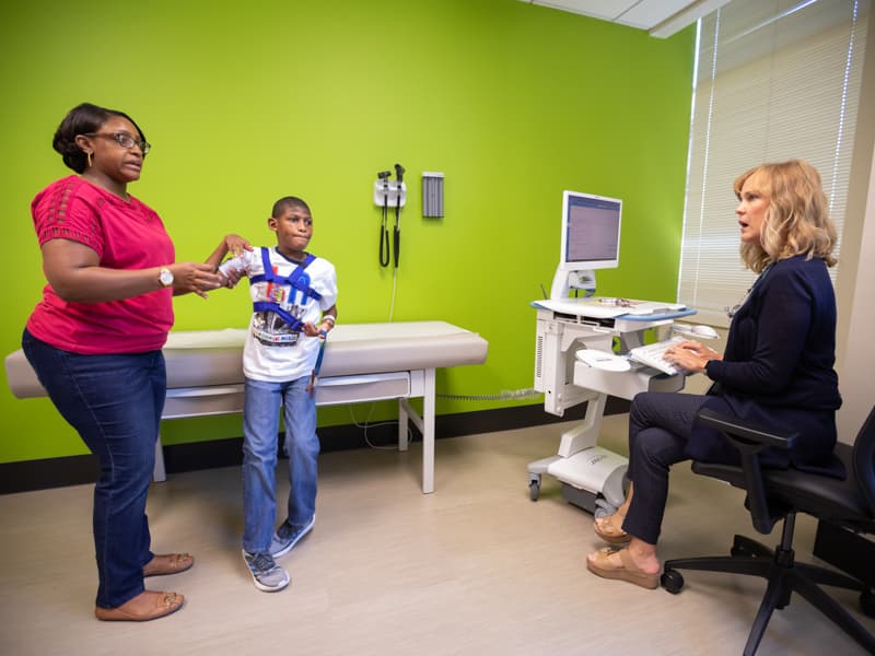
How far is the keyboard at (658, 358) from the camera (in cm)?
156.7
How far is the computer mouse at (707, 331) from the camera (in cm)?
180.2
